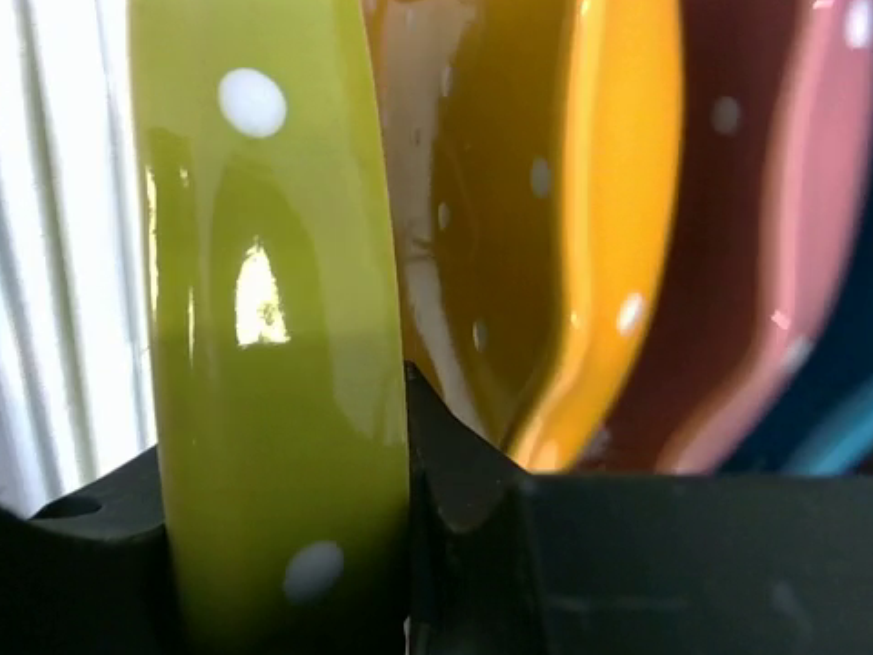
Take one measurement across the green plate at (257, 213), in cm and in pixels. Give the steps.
Actual size ≈ 2.4 cm
Opposite edges: (150, 256), (391, 240)
Size in pixels = sqrt((391 - 150)^2 + (256 - 240)^2) = 242 px
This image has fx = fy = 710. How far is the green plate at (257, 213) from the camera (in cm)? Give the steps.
Distance = focal length * actual size / size in pixels = 710 * 2.4 / 242 = 7.0 cm
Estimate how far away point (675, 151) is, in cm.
9.8
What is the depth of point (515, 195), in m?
0.103
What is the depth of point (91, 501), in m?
0.076
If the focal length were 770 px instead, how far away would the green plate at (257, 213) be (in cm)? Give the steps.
Distance = focal length * actual size / size in pixels = 770 * 2.4 / 242 = 7.6 cm
